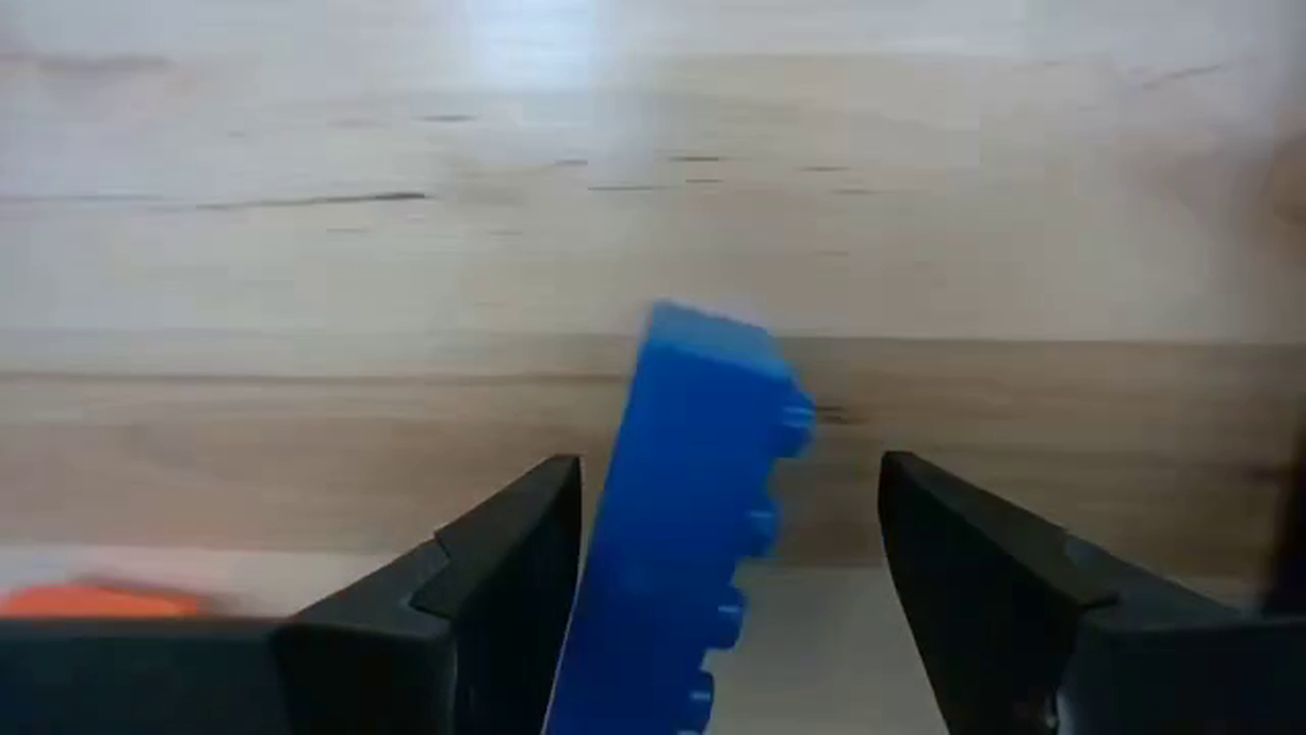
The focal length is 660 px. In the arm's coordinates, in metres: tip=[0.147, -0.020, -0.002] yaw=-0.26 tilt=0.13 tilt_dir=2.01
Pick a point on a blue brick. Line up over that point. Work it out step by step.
Blue brick: at (694, 509)
Where the gripper would land: (725, 482)
Error right in the picture ≈ -0.004 m
Error up in the picture ≈ 0.006 m (measured in the arm's xy plane; from this camera angle, the point appears below the landing spot)
Picture right, in the arm's axes = (cos(yaw), sin(yaw)) = (cos(-0.26), sin(-0.26)) = (0.966, -0.257)
Picture up, in the arm's axes = (-sin(yaw), cos(yaw)) = (0.257, 0.966)
Move = error right × picture right + error up × picture up = -0.004 × (0.966, -0.257) + 0.006 × (0.257, 0.966) = (-0.002, 0.007) m
New position = tip + move = (0.147, -0.020) + (-0.002, 0.007) = (0.145, -0.013) m
Distance to move = √((-0.002)² + 0.007²) = 0.007 m
Lined up already (within 0.02 m)? 0.007 < 0.02, so yes
